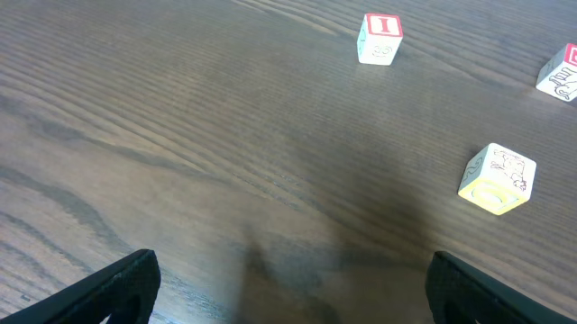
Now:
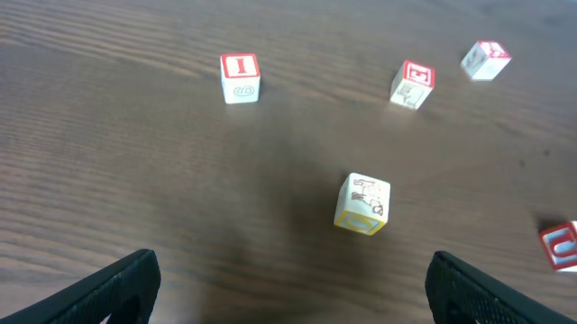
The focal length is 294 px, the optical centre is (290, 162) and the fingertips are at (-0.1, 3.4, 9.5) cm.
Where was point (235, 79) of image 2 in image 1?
[377, 36]
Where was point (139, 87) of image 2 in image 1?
[281, 36]
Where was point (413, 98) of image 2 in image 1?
[569, 87]
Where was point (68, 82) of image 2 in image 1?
[225, 24]
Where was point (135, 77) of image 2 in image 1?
[279, 27]
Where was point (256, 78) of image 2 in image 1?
[398, 39]
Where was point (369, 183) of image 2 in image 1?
[511, 156]
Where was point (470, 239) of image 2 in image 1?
out of view
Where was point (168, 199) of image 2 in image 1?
[298, 134]
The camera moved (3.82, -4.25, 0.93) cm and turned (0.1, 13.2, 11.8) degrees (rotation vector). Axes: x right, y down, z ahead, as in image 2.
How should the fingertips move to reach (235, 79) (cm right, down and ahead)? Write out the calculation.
Same point in image 1: (377, 36)
Lens distortion: small
Without the rotation = (377, 36) rotated by (-0.1, -13.2, -11.8) degrees = (281, 33)
Shift in x = 281 - 235 = 46 px
Pixels from centre = 281 - 290 = -9 px
Depth = (focal length · move right - pixels from centre · move ahead) / shift = (294 · 3.82 - (-9) · 0.93) / 46 = (1123.08 - (-8.37)) / 46 = 1131.45 / 46 = 24.6 cm
Right of the camera = (x - centre x) · depth / focal length = (235 - 290) · 24.6 / 294 = -4.6 cm
Down from the camera = (y - centre y) · depth / focal length = (79 - 162) · 24.6 / 294 = -6.9 cm
Offset = (right, down, depth) - fingertips = (-4.6, -6.9, 24.6) - (-0.1, 3.4, 9.5) = (-4.5, -10.3, 15.1) cm
Would the fingertips close on that exact spot? no
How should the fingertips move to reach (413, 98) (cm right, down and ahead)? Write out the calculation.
Same point in image 1: (569, 87)
Lens distortion: small
Without the rotation = (569, 87) rotated by (-0.1, -13.2, -11.8) degrees = (445, 58)
Shift in y = 58 - 98 = -40 px
Pixels from centre = 58 - 162 = -104 px
Depth = (focal length · move down - pixels from centre · move ahead) / shift = (294 · (-4.25) - (-104) · 0.93) / (-40) = (-1249.5 - (-96.72)) / (-40) = -1152.78 / (-40) = 28.8 cm
Right of the camera = (x - centre x) · depth / focal length = (413 - 290) · 28.8 / 294 = 12.0 cm
Down from the camera = (y - centre y) · depth / focal length = (98 - 162) · 28.8 / 294 = -6.3 cm
Offset = (right, down, depth) - fingertips = (12.0, -6.3, 28.8) - (-0.1, 3.4, 9.5) = (12.1, -9.7, 19.3) cm
Would the fingertips close on that exact spot? no
